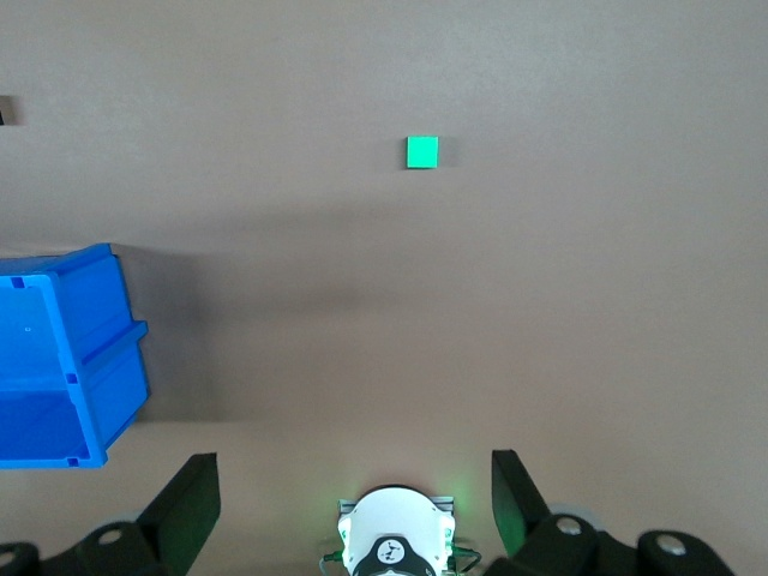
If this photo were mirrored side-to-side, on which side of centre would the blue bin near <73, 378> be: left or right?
right
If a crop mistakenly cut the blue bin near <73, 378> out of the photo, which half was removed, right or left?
left
